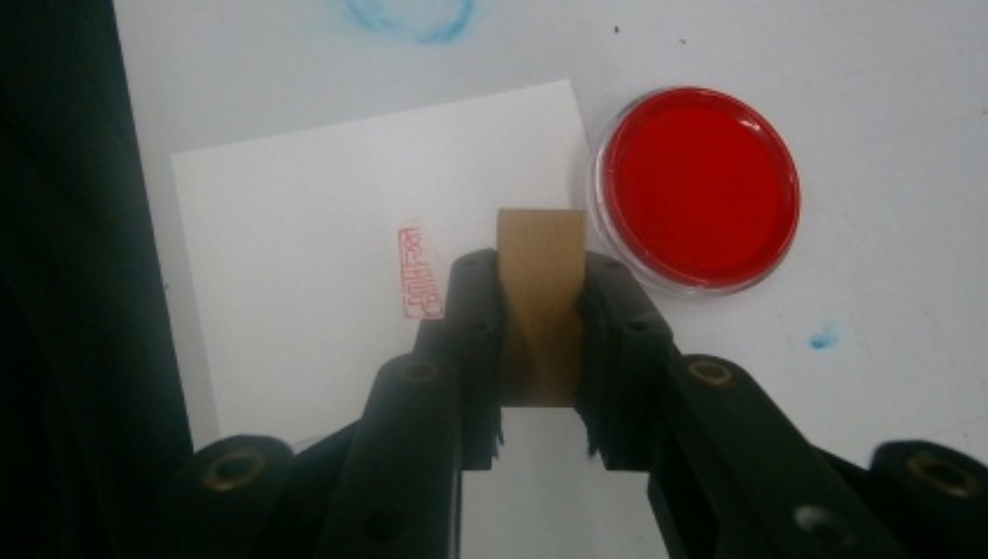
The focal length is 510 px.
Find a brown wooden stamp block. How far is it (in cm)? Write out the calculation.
Position in the image: (539, 280)
Edge pixels: (541, 210), (541, 406)
Apparent size = 406 − 210 = 196 px
Real size ≈ 3.6 cm
Depth = focal length × real size ÷ apparent size = 510 × 3.6 ÷ 196 = 9.4 cm
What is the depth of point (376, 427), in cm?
6.1
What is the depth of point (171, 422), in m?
0.159
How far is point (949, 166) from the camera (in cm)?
21.7
